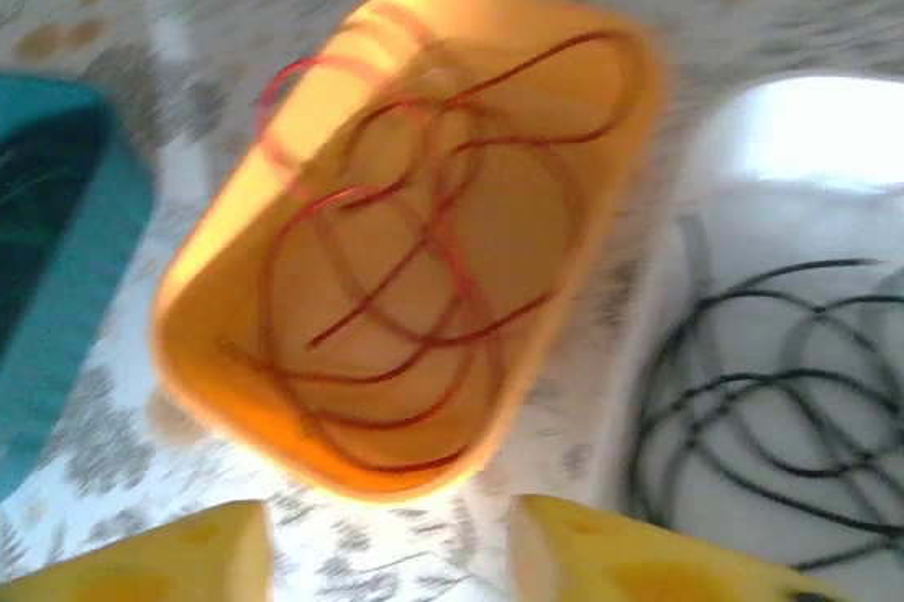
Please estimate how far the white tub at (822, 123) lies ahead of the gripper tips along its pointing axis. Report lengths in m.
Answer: 0.197 meters.
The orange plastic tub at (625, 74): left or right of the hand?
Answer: Right.
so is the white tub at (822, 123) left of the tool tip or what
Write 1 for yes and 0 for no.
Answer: 0
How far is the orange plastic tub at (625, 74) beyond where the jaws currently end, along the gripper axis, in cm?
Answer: 23.1 centimeters.
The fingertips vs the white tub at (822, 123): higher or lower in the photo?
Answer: Lower.
